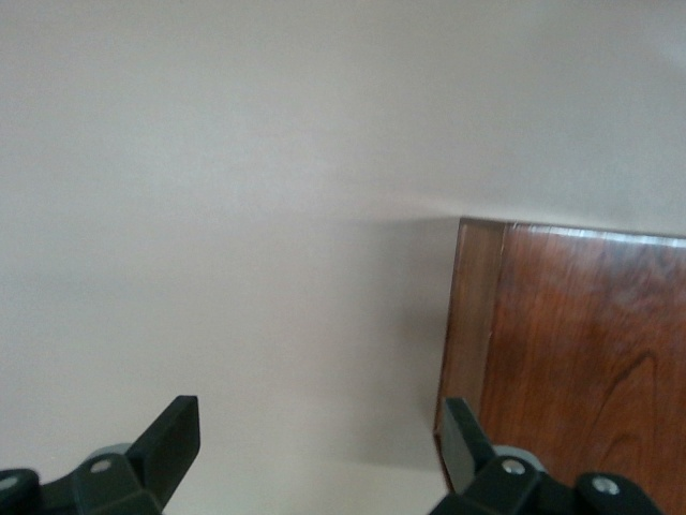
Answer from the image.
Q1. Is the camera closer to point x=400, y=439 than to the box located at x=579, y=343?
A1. No

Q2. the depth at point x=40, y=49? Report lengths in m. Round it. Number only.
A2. 0.62

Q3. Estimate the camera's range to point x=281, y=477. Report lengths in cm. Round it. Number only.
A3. 68

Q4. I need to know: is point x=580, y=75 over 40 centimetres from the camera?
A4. Yes

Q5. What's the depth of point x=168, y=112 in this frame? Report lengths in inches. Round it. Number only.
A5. 24

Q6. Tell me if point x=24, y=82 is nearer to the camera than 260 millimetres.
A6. No

